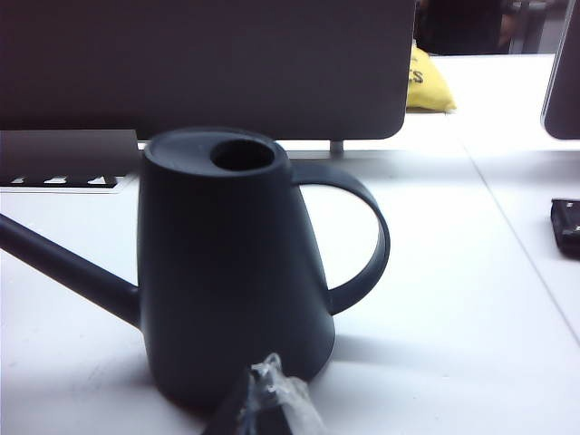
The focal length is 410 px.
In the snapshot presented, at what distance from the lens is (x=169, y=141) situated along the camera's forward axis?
26.4 cm

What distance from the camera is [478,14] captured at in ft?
9.120

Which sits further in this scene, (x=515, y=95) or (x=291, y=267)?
(x=515, y=95)

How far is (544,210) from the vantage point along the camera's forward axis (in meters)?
0.491

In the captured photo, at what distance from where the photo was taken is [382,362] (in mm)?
315

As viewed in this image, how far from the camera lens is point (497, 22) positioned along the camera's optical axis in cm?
284.5

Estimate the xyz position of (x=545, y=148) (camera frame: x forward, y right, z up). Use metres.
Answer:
(0.644, 0.389, 0.106)

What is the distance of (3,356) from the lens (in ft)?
1.111

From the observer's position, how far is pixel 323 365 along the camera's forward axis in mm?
316

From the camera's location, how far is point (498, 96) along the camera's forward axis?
88.6cm

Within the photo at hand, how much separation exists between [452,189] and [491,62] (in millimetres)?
815

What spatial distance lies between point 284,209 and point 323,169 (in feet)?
0.148

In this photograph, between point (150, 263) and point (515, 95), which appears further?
point (515, 95)

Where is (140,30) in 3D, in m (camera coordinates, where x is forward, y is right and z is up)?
(0.598, -0.223, 0.268)

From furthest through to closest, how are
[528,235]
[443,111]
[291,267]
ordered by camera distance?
[443,111], [528,235], [291,267]

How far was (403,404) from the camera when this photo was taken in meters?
0.285

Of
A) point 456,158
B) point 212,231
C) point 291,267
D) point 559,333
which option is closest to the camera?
point 212,231

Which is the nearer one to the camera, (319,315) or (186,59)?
(319,315)

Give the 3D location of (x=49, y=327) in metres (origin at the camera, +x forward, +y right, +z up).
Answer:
(0.366, -0.217, -0.099)

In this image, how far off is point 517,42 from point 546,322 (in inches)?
152.81

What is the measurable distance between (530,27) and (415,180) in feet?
11.998

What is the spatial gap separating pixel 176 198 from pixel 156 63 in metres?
0.471

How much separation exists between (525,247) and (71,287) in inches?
16.50
